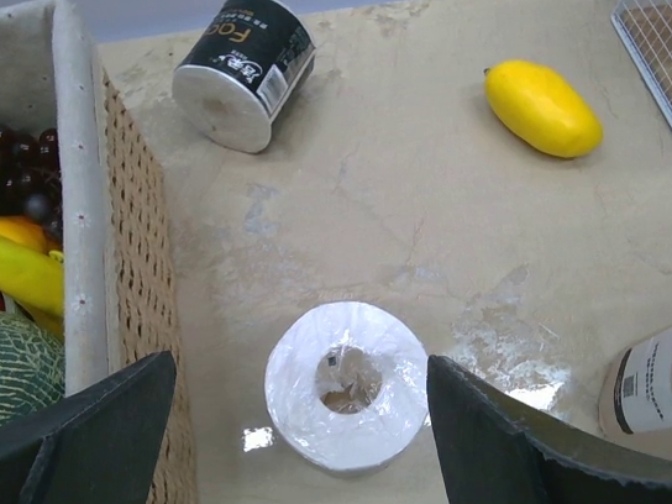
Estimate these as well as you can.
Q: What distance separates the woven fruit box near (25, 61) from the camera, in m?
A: It's about 0.340 m away.
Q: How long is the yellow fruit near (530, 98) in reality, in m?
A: Approximately 0.115 m.
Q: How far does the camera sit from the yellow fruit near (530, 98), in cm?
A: It's about 42.9 cm away.
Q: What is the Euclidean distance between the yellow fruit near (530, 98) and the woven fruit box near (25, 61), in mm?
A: roughly 409 mm
